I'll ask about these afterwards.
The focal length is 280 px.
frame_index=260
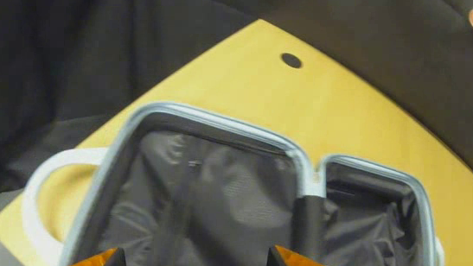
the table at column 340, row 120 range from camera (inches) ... 19.9
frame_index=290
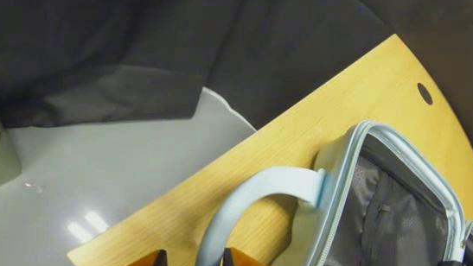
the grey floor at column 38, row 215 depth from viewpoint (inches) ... 25.6
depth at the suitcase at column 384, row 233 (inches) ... 8.5
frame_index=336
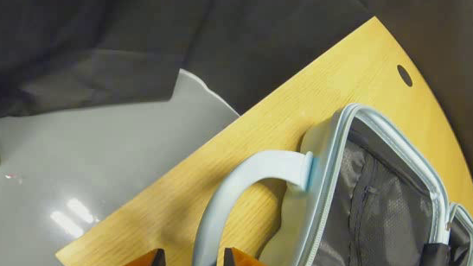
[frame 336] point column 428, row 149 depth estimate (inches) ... 16.9
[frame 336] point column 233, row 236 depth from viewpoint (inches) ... 7.5
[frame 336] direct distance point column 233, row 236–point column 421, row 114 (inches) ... 18.9
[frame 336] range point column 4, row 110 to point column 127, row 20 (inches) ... 19.2
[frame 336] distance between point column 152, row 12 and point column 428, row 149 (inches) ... 27.5
